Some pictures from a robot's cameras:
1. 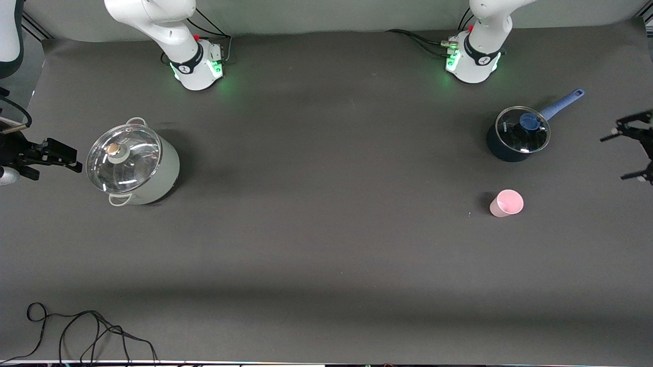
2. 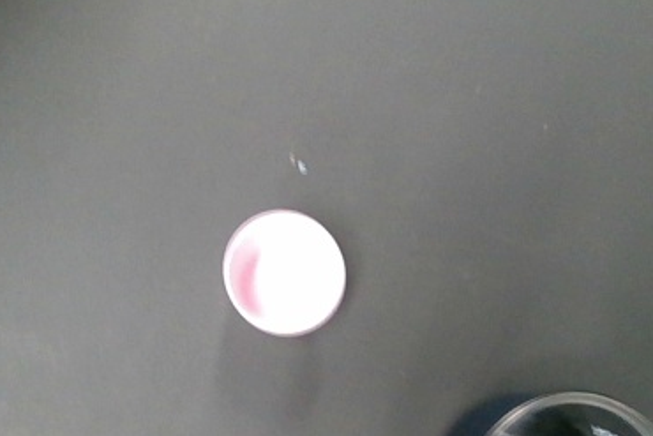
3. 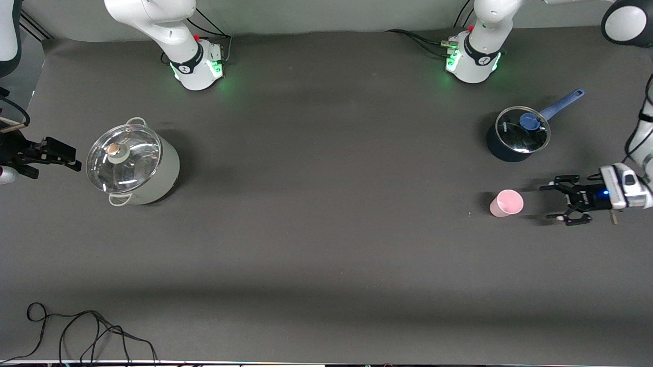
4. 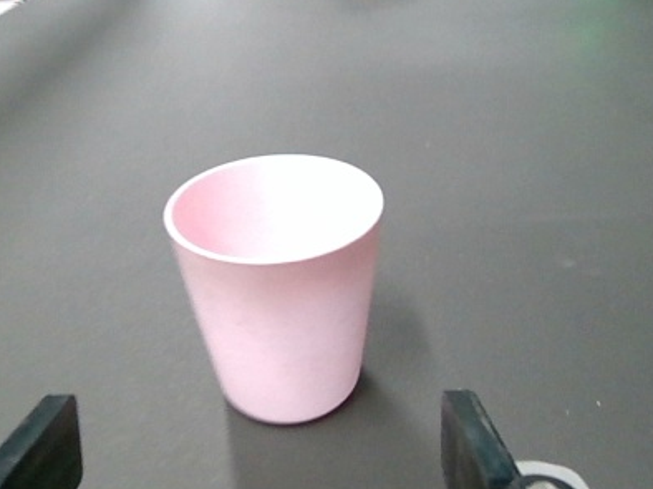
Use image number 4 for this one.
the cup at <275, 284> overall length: 3.9 in
